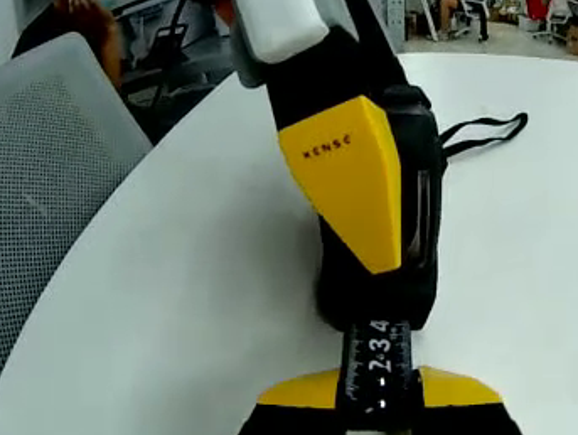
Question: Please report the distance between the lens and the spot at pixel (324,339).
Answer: 0.148 m

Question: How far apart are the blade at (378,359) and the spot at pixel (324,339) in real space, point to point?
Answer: 0.036 m

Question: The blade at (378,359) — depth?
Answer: 0.115 m

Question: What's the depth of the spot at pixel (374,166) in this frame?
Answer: 0.097 m

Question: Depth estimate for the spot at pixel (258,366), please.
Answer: 0.144 m

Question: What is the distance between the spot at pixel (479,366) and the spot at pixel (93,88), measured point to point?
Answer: 0.385 m

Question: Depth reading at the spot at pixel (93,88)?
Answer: 0.308 m

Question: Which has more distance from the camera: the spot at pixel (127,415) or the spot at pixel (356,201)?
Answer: the spot at pixel (127,415)

